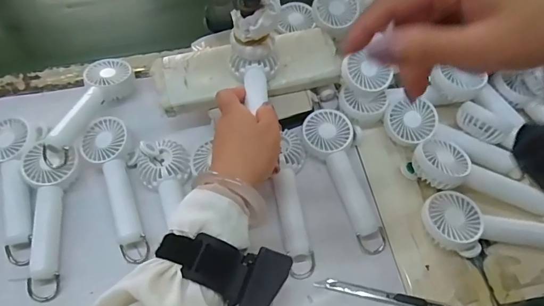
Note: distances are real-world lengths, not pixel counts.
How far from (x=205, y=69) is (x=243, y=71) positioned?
0.168 feet

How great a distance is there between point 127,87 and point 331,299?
0.347m

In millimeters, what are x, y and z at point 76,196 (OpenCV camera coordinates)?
(-215, 48, 437)

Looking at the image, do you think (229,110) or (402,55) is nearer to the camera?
(402,55)

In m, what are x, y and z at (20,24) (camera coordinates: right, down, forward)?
(-0.551, -0.282, 0.868)

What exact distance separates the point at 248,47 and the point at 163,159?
0.502 feet

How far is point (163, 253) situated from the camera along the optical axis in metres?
0.307

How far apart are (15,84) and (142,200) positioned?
260mm

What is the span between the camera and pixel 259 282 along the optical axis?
1.038 feet

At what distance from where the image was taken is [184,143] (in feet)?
1.607

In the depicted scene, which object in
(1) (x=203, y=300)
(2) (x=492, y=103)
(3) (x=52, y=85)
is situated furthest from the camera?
(3) (x=52, y=85)

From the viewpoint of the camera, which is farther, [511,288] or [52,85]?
[52,85]

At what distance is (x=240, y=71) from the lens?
17.45 inches

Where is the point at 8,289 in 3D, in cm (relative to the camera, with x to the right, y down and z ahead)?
(-25.9, 13.4, 39.0)

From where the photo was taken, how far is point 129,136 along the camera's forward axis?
0.455 metres

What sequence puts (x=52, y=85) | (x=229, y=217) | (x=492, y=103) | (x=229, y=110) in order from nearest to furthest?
(x=229, y=217) → (x=229, y=110) → (x=492, y=103) → (x=52, y=85)

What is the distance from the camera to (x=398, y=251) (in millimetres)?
411

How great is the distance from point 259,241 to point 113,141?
19.6 centimetres

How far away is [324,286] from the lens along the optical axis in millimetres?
390

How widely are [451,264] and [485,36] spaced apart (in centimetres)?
28.1

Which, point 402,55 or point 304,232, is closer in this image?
point 402,55

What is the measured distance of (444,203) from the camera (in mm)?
403

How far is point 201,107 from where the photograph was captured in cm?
45.6
